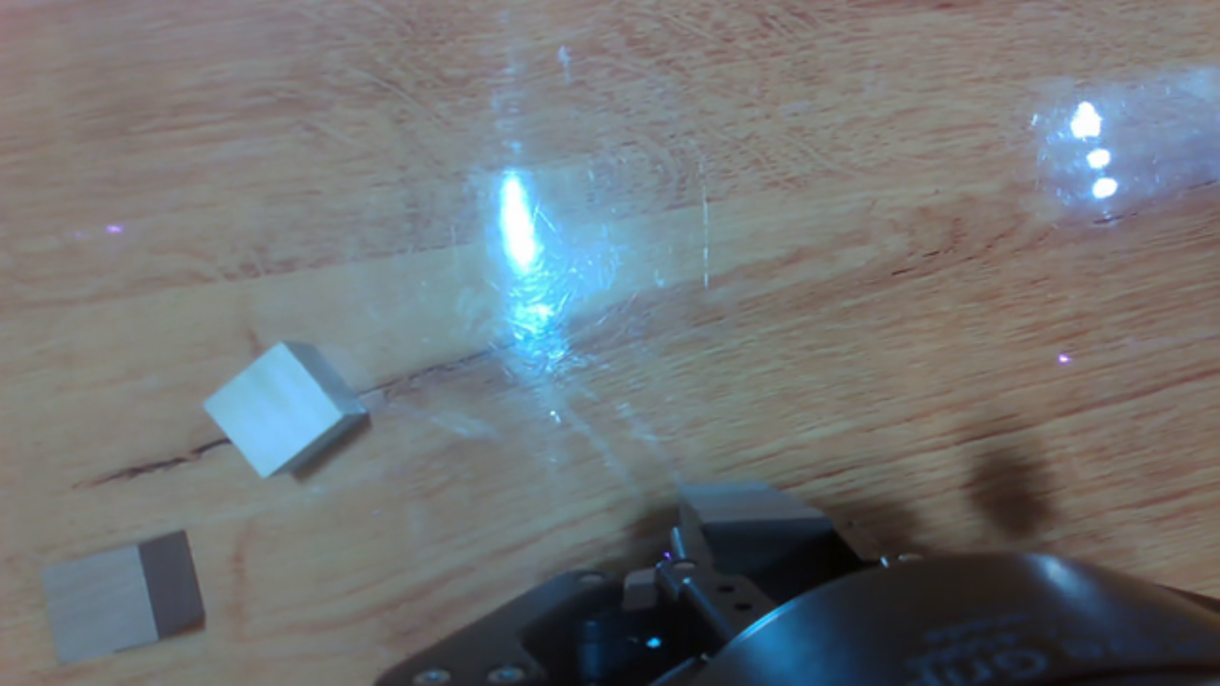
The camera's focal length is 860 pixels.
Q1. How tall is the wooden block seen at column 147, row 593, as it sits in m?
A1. 0.031

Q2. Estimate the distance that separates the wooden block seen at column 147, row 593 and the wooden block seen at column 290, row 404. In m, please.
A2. 0.069

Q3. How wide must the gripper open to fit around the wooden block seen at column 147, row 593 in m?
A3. 0.029

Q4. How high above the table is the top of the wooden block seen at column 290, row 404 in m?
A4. 0.030

